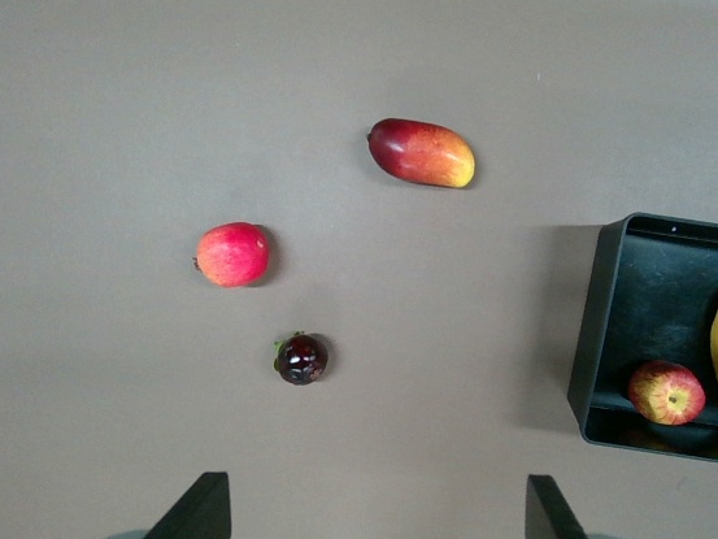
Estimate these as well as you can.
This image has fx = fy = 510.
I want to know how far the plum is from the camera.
About 58.7cm
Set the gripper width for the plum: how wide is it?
About 5.6cm
